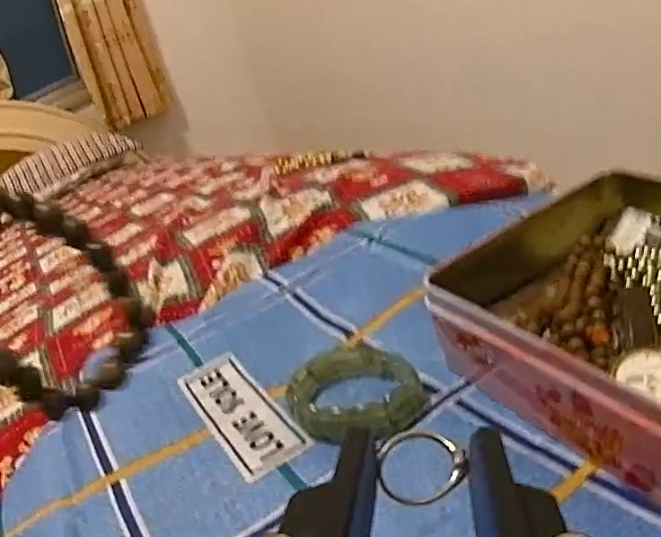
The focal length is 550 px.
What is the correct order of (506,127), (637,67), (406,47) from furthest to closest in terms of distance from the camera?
(406,47), (506,127), (637,67)

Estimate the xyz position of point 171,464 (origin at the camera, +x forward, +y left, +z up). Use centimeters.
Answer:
(25.1, 8.1, -9.4)

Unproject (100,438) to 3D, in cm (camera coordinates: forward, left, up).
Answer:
(27.3, 12.9, -8.9)

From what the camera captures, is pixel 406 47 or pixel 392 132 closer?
pixel 406 47

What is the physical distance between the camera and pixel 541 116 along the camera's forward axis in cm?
138.2

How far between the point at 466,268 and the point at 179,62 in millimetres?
2256

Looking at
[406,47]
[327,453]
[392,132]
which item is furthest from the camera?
[392,132]

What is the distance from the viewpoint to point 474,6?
1365mm

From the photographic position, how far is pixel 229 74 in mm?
2319

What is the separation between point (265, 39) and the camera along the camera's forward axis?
7.135ft

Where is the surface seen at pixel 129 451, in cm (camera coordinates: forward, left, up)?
(26.2, 10.7, -9.2)

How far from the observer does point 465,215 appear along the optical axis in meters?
0.381

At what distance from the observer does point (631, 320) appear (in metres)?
0.212

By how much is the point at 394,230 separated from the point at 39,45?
2148 millimetres

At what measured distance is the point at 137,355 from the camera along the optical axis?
0.336m

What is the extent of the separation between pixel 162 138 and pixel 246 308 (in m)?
2.098

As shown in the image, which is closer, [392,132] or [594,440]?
[594,440]

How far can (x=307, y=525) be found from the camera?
0.276 ft

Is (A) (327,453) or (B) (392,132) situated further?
(B) (392,132)

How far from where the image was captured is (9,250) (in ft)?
3.681

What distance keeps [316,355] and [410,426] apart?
2.73 inches

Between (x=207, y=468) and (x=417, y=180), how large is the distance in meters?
0.392

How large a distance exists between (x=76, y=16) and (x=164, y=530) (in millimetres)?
2214
